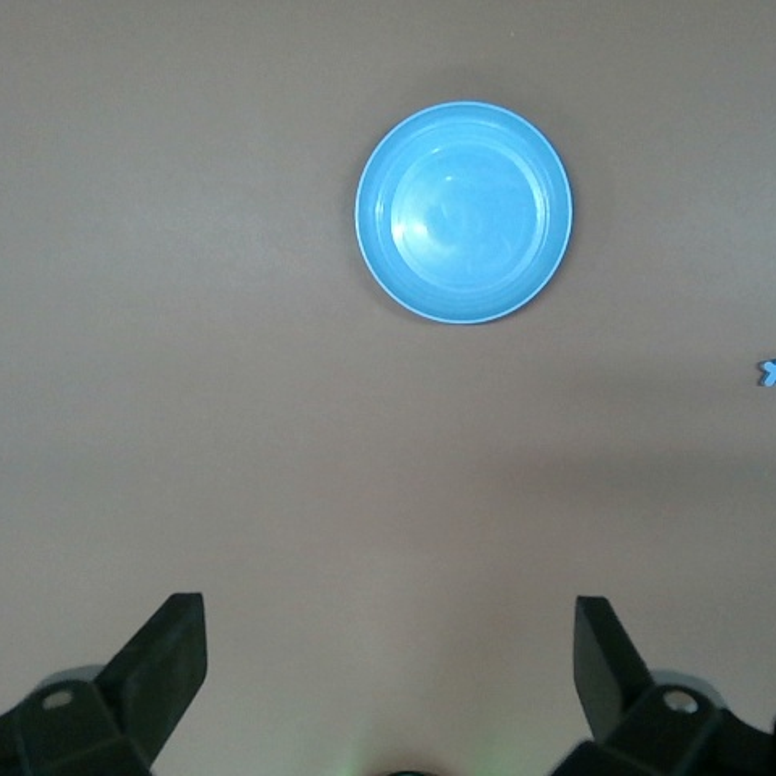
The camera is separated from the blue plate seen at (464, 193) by 59.2 cm.
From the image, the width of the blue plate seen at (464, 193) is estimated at 19.9 cm.
